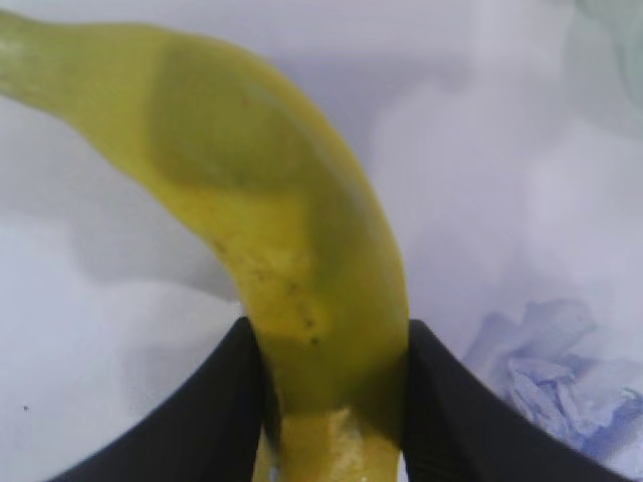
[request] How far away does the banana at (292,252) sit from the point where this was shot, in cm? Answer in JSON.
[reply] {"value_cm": 9}
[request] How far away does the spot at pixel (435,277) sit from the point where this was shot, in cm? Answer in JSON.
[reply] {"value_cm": 16}
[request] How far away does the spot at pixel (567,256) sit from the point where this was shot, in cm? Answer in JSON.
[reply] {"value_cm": 18}
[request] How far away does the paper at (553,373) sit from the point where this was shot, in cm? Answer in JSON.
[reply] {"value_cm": 17}
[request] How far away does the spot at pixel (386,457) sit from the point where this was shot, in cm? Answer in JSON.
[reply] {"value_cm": 11}
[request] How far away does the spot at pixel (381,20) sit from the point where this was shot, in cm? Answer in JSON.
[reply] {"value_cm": 13}
